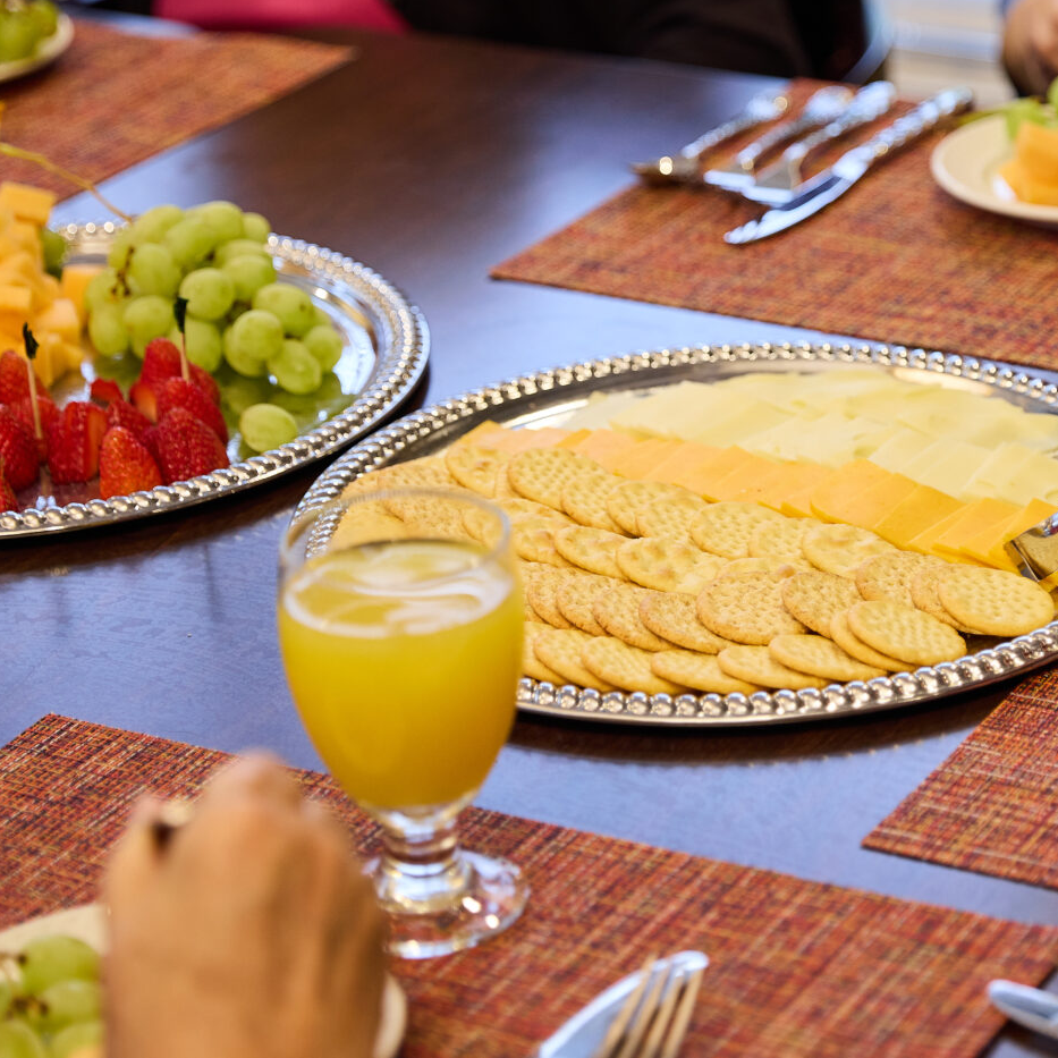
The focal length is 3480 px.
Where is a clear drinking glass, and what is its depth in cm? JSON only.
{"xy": [411, 691], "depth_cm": 114.9}
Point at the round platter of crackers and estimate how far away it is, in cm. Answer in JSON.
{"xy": [772, 527], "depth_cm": 139.4}
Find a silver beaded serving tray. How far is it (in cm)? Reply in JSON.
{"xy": [789, 355], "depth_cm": 157.4}
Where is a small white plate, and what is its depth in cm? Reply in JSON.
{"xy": [993, 196], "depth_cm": 177.6}
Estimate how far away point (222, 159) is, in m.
1.911
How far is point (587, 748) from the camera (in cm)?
127.6
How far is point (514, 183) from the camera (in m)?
1.850
